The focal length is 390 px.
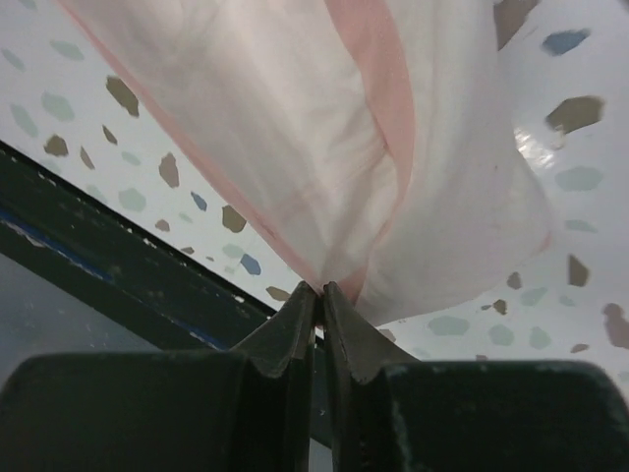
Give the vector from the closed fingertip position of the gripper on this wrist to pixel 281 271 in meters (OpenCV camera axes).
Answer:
(-0.022, -0.001, 0.070)

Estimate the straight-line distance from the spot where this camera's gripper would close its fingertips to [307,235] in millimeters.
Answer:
43

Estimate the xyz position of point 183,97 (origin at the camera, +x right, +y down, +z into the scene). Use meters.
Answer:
(-0.062, -0.064, 0.170)

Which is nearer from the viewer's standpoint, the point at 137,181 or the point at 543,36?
the point at 543,36

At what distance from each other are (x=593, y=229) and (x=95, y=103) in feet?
0.752

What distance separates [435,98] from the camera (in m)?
0.135

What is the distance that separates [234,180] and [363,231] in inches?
2.68

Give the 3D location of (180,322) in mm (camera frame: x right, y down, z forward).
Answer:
(-103, 58, 279)

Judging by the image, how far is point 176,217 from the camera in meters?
0.220

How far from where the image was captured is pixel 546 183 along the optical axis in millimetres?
144

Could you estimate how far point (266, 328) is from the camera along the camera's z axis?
0.096m

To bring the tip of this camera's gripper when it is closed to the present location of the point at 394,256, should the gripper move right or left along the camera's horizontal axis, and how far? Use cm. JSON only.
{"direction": "right", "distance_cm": 3.4}

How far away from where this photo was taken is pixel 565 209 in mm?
148

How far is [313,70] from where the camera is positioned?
0.472ft

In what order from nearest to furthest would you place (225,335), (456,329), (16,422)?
(16,422)
(456,329)
(225,335)

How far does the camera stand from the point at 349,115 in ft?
0.493

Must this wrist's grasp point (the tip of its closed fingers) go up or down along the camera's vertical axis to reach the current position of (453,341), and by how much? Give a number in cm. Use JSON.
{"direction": "down", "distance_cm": 3.7}

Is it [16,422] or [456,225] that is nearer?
[16,422]

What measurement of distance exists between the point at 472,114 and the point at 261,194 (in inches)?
3.93

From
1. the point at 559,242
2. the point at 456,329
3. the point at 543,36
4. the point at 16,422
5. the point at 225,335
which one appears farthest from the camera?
the point at 225,335

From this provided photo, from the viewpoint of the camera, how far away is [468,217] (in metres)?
0.161

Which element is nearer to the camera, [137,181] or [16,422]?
[16,422]

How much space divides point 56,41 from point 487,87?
0.186m

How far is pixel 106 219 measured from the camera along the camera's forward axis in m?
0.238

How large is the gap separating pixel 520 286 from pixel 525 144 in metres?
0.070

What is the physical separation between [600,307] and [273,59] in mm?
174

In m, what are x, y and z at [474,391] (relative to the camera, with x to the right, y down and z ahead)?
(0.013, 0.012, 0.032)
